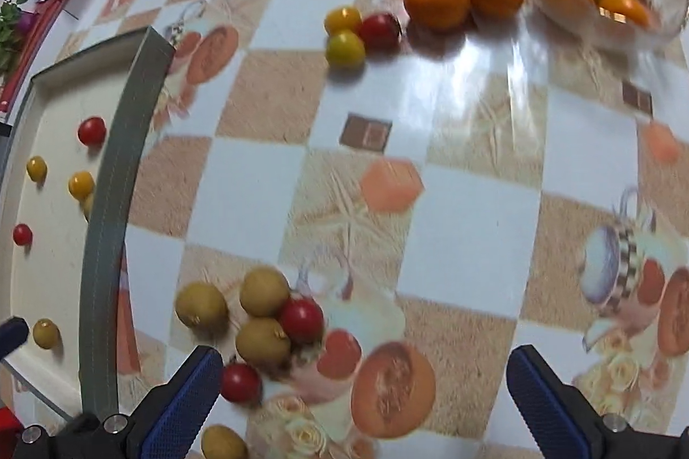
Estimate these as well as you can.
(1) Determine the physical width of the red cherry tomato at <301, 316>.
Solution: approximately 0.021 m
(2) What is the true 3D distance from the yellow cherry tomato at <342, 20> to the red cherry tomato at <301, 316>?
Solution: approximately 0.164 m
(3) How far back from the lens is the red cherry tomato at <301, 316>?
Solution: approximately 0.158 m
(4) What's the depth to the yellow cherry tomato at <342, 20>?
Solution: approximately 0.168 m
